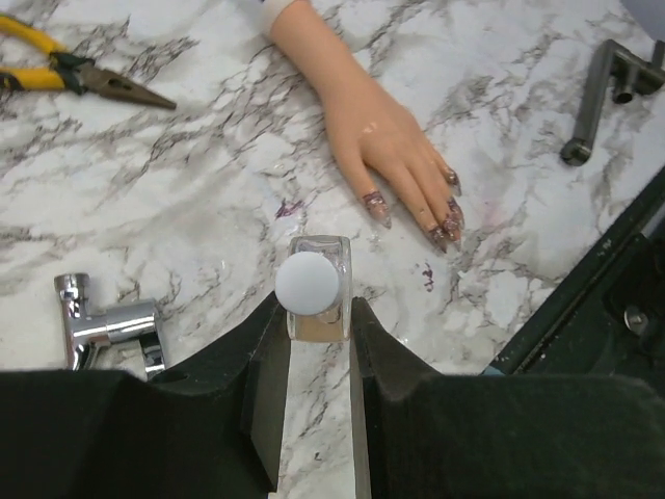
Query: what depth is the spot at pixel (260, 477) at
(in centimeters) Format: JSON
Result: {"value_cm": 9}
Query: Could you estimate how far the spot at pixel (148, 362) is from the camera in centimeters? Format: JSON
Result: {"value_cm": 26}
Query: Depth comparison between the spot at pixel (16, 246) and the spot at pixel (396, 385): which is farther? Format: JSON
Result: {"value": "spot at pixel (16, 246)"}
